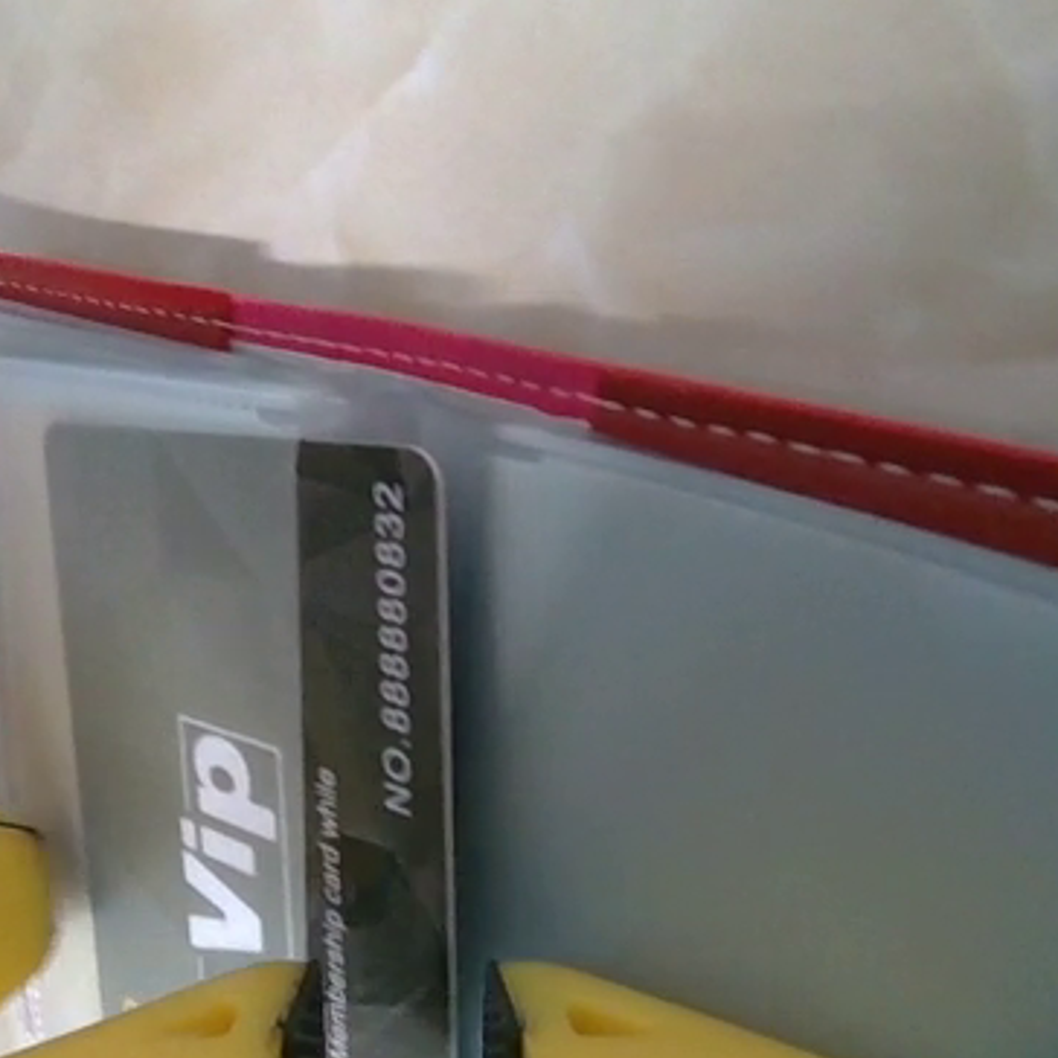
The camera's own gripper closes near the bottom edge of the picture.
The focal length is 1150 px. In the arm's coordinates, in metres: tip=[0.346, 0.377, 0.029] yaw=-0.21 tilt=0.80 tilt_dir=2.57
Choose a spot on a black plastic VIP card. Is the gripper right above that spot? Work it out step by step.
Black plastic VIP card: at (236, 632)
Spot straight below the gripper: (444, 994)
Error right in the image: about -0.023 m
Error up in the image: about 0.028 m
Image right, in the arm's axes = (cos(yaw), sin(yaw)) = (cos(-0.21), sin(-0.21)) = (0.978, -0.208)
Image up, in the arm's axes = (-sin(yaw), cos(yaw)) = (0.208, 0.978)
Move = error right * image right + error up * image up = -0.023 * (0.978, -0.208) + 0.028 * (0.208, 0.978) = (-0.017, 0.032) m
New position = tip + move = (0.346, 0.377) + (-0.017, 0.032) = (0.329, 0.409) m
Length of the move = sqrt((-0.017)^2 + 0.032^2) = 0.036 m
Lined up (within 0.02 m)? 0.036 >= 0.02, so no
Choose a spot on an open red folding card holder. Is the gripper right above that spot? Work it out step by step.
Open red folding card holder: at (864, 443)
Spot straight below the gripper: (444, 994)
Error right in the image: about 0.028 m
Error up in the image: about 0.047 m
Image right, in the arm's axes = (cos(yaw), sin(yaw)) = (cos(-0.21), sin(-0.21)) = (0.978, -0.208)
Image up, in the arm's axes = (-sin(yaw), cos(yaw)) = (0.208, 0.978)
Move = error right * image right + error up * image up = 0.028 * (0.978, -0.208) + 0.047 * (0.208, 0.978) = (0.037, 0.040) m
New position = tip + move = (0.346, 0.377) + (0.037, 0.040) = (0.383, 0.417) m
Length of the move = sqrt(0.037^2 + 0.040^2) = 0.054 m
Lined up (within 0.02 m)? 0.054 >= 0.02, so no
